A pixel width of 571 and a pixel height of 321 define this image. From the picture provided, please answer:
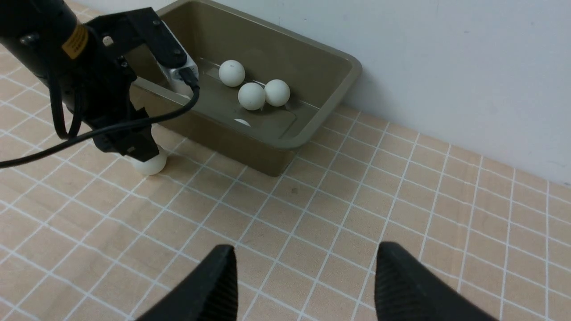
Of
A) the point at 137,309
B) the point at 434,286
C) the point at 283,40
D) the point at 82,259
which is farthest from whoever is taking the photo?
the point at 283,40

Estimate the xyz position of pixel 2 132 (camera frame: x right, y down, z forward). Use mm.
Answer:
(-380, -46, 528)

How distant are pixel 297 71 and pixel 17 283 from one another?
0.441m

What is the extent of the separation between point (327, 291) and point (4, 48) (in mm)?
637

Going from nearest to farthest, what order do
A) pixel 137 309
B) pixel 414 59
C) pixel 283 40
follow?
pixel 137 309, pixel 414 59, pixel 283 40

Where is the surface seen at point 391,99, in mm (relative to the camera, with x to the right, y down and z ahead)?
(148, -104, 619)

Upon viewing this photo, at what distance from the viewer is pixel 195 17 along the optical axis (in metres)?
0.634

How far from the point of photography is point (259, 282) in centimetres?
42.7

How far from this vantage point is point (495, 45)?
506 mm

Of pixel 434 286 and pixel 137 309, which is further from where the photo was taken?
pixel 137 309

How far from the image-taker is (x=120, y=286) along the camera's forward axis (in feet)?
1.331

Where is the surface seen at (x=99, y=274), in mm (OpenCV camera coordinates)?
(-197, 108, 411)

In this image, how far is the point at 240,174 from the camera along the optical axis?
0.528 metres

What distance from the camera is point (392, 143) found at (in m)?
0.610

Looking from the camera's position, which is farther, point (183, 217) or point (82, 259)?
point (183, 217)

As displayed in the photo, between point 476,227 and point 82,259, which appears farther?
point 476,227

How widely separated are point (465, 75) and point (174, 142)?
0.404 meters

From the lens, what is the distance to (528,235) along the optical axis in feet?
1.695

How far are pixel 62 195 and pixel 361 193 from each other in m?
0.362

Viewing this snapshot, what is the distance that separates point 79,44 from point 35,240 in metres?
0.239

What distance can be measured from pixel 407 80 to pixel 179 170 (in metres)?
0.344

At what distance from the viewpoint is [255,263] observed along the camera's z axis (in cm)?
44.1

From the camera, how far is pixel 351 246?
47.2 cm
